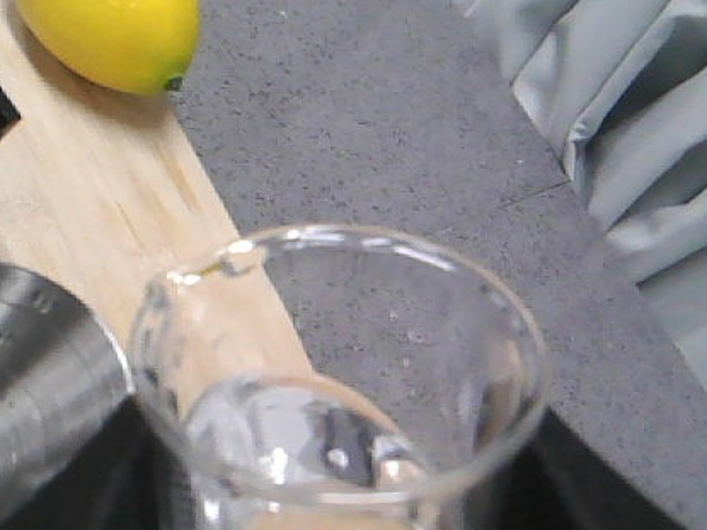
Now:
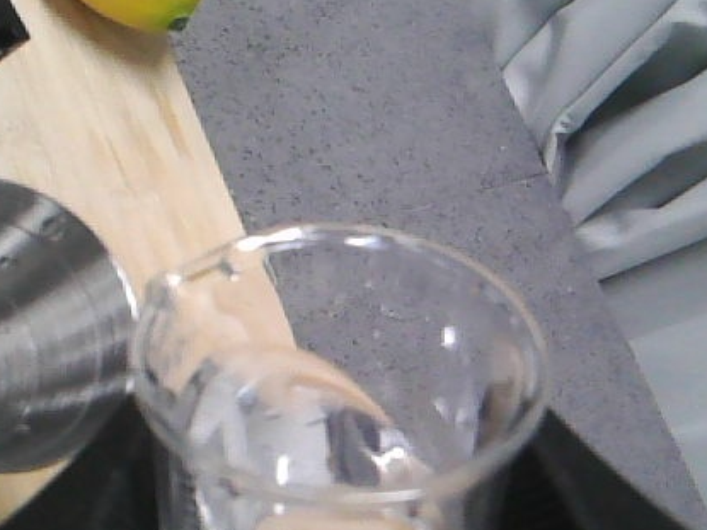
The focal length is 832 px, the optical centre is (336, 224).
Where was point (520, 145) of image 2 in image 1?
[538, 157]
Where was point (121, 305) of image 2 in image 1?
[114, 366]
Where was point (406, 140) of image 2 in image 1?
[419, 167]
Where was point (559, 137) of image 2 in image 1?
[577, 144]
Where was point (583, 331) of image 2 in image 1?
[625, 337]
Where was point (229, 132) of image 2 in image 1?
[239, 181]
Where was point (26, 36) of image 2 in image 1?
[17, 116]
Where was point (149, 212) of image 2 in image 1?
[164, 269]
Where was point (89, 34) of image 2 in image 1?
[90, 105]
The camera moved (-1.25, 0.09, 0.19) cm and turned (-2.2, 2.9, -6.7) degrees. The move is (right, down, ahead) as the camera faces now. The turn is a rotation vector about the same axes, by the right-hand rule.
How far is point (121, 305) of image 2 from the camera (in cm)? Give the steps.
Same point in image 1: (114, 366)
Lens distortion: small
With the camera's turn undone = (114, 366) rotated by (2.2, -2.9, 6.7) degrees = (56, 306)
Shift in x = 56 − 121 = -65 px
Pixels from centre = 56 − 336 = -280 px
Depth = (focal length × move right − pixels from centre × move ahead) / shift = (832 × (-1.25) − (-280) × 0.19) / (-65) = (-1040 − (-53.2)) / (-65) = -986.8 / (-65) = 15.2 cm
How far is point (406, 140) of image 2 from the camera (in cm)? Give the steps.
Same point in image 1: (419, 167)
Lens distortion: small
With the camera's turn undone = (419, 167) rotated by (2.2, -2.9, 6.7) degrees = (385, 143)
Shift in x = 385 − 406 = -21 px
Pixels from centre = 385 − 336 = 49 px
Depth = (focal length × move right − pixels from centre × move ahead) / shift = (832 × (-1.25) − 49 × 0.19) / (-21) = (-1040 − 9.31) / (-21) = -1049.31 / (-21) = 50.0 cm
